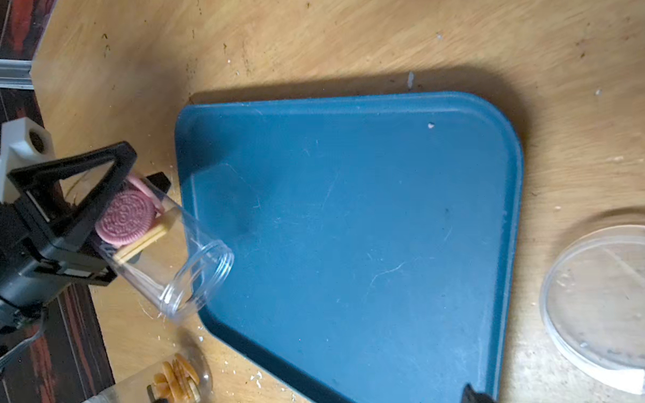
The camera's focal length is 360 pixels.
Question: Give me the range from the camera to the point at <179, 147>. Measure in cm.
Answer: I'd say 35.3cm.

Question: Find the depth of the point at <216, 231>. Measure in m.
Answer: 0.351m, roughly.

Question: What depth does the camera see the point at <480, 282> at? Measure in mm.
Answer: About 194mm from the camera.

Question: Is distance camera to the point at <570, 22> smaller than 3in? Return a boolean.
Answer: false

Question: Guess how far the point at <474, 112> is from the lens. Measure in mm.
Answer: Its depth is about 180mm.

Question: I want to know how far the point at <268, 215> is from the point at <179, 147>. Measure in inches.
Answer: Straight line: 5.0in.

